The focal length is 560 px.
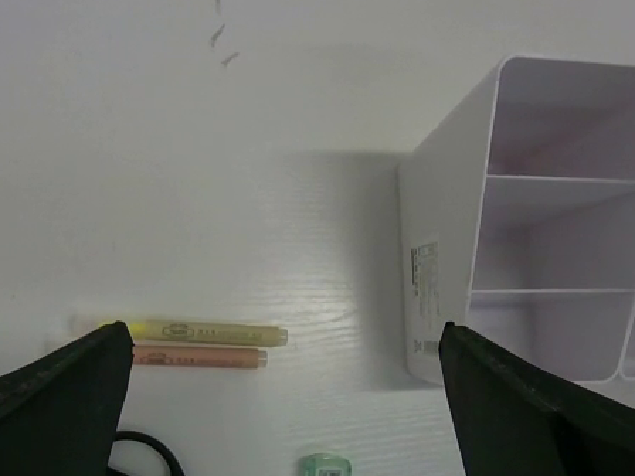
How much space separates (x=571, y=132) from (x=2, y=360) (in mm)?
339

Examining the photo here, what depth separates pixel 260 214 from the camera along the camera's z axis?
1.117ft

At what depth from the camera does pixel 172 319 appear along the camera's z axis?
317 millimetres

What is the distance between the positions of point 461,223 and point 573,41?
23.8 centimetres

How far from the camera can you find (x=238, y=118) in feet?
1.15

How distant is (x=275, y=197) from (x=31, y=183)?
140 millimetres

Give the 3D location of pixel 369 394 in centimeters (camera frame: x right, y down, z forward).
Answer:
(3.2, 9.6, 33.5)

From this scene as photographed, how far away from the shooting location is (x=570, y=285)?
0.33 m

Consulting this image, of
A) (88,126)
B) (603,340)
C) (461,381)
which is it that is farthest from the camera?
(88,126)

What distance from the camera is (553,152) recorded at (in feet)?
1.13

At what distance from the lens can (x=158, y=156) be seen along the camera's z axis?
1.092 feet

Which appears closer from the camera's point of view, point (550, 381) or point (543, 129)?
point (550, 381)

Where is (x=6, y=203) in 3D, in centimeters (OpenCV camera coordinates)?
(-17.5, -1.9, 30.8)

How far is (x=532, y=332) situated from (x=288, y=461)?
0.587 ft

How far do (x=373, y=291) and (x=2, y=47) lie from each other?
26.3cm

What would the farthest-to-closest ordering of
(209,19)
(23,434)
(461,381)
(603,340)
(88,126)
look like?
(209,19) → (88,126) → (603,340) → (461,381) → (23,434)

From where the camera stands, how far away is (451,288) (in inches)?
10.95

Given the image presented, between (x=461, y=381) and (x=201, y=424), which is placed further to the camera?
(x=201, y=424)

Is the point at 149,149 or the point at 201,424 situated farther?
the point at 149,149

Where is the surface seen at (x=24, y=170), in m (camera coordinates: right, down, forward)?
(-0.166, -0.038, 0.314)

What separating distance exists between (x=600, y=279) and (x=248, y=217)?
204 mm

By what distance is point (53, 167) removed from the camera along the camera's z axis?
318 millimetres

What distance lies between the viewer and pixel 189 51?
1.148ft
